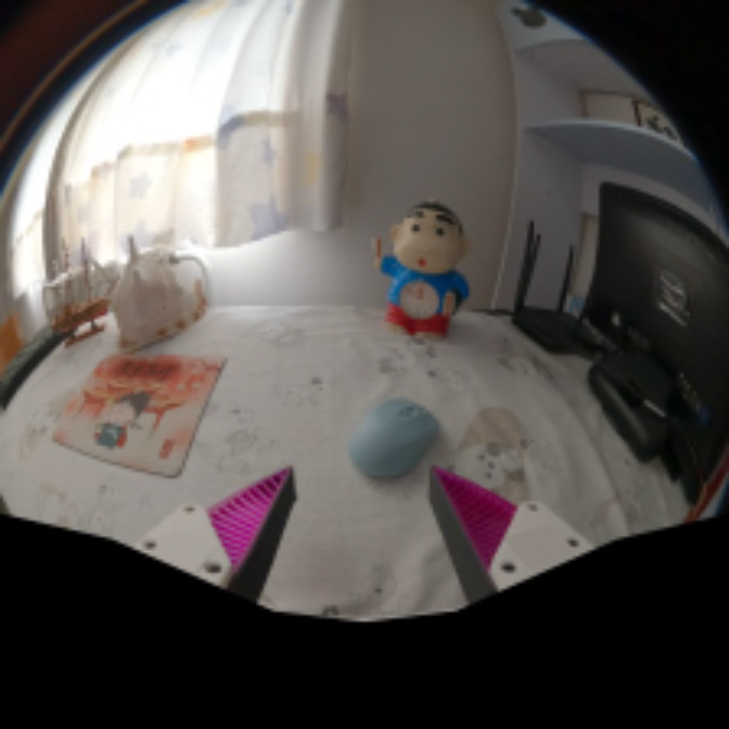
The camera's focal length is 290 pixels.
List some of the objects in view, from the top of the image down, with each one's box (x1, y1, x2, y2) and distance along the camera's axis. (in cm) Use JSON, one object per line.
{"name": "cartoon boy figurine", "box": [374, 202, 469, 338], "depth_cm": 41.5}
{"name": "blue computer mouse", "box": [348, 400, 439, 478], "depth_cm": 23.1}

